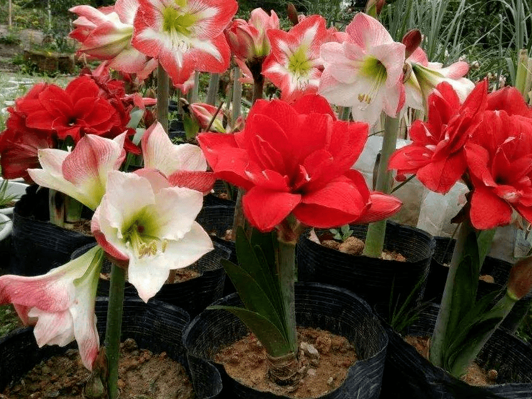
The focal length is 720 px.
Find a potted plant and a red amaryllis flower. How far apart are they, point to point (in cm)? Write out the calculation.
Potted plant: pixel (285, 206), depth ≈ 62.2 cm
Red amaryllis flower: pixel (293, 164), depth ≈ 67.5 cm
Difference in the image plane ≈ 3.7 cm
Depth difference = 67.5 − 62.2 = 5.3 cm
Straight-line distance = √(difference in the image plane² + depth difference²) = √(3.7² + 5.3²) = 6.5 cm
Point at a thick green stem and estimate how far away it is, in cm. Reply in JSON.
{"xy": [448, 298], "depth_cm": 82.3}
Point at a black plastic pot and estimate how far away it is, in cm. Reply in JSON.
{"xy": [307, 313], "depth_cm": 93.1}
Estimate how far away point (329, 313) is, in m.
0.927
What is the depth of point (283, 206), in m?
0.623
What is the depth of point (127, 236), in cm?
64.3
